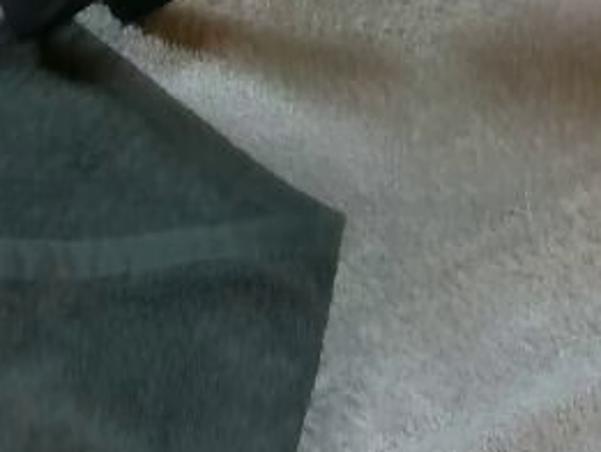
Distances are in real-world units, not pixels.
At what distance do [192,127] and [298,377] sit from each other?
0.319ft

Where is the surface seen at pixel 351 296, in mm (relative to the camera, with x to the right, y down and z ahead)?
(17, 24, 477)

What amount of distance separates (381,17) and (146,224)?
15.2cm

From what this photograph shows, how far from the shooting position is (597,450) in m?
0.471

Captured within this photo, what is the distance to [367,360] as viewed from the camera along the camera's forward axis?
46.6 centimetres

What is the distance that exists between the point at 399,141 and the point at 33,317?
16.1cm

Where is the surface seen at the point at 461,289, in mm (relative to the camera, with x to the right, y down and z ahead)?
(57, 22, 490)

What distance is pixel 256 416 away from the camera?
17.38 inches

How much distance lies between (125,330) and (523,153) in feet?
0.586

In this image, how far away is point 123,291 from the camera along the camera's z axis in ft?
1.466

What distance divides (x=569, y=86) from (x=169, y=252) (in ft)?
0.618

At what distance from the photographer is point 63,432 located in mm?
416

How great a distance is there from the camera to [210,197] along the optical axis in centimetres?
47.6

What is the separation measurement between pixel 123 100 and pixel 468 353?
0.147 meters

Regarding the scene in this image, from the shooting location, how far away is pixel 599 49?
1.855 ft

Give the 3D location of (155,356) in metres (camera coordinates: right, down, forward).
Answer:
(-0.045, 0.041, 0.439)

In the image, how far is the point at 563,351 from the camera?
1.597 ft

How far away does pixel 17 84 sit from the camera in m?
0.483
